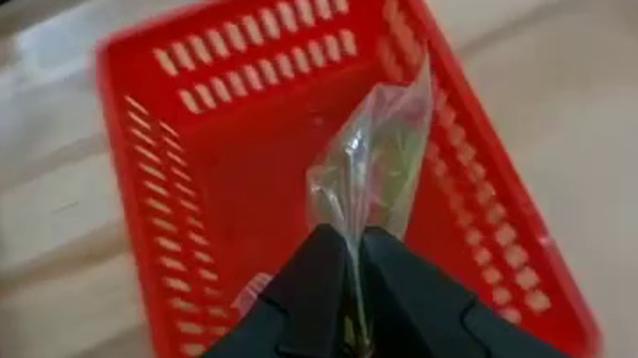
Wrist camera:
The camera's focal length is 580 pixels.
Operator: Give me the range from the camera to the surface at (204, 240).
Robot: 22.2 centimeters
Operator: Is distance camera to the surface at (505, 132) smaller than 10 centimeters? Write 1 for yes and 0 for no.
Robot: 0
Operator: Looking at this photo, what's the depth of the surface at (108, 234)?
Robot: 23.6 centimeters
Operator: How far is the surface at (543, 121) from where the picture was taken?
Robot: 23.1 centimeters
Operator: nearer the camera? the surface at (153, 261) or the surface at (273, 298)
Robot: the surface at (273, 298)
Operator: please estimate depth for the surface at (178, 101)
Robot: 22.8 centimeters
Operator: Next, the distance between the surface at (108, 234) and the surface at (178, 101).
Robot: 6.3 centimeters
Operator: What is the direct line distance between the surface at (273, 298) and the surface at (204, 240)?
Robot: 15.2 centimeters
